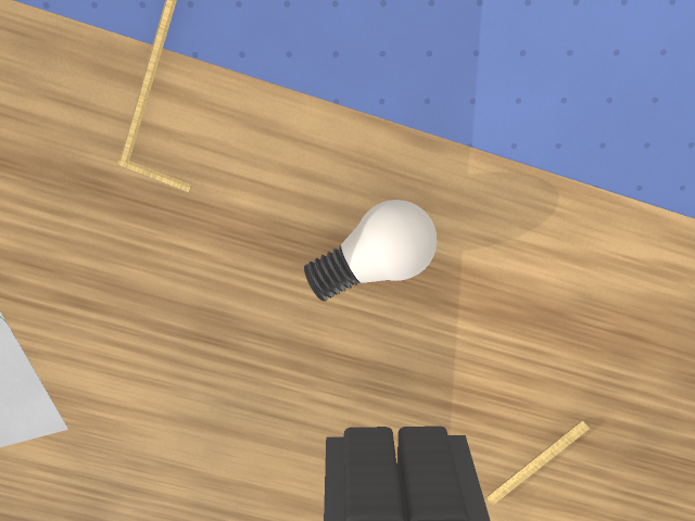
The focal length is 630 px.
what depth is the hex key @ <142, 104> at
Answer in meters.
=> Roughly 0.231 m
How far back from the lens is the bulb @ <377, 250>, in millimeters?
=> Roughly 226 mm
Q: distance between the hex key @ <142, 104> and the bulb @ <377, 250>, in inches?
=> Roughly 4.0 in
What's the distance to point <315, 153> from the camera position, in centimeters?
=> Roughly 24.1 cm
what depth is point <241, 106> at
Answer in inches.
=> Roughly 9.2 in
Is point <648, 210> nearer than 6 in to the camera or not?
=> No
